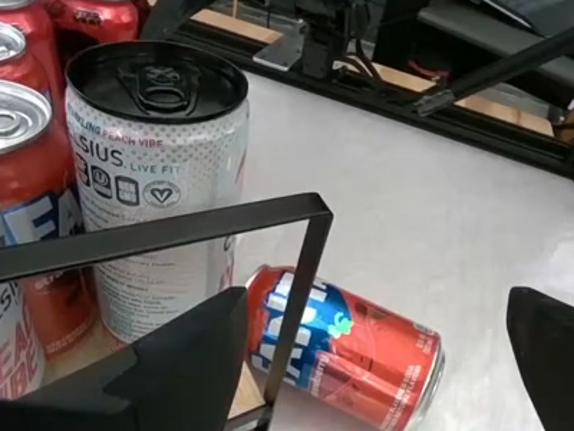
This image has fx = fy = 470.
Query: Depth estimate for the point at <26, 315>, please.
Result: It's 0.164 meters away.
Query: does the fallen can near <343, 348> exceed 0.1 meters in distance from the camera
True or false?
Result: True
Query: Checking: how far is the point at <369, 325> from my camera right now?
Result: Its depth is about 0.257 meters.
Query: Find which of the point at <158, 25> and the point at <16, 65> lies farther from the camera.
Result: I'd go with the point at <158, 25>.
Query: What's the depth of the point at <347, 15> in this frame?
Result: I'd estimate 0.537 meters.
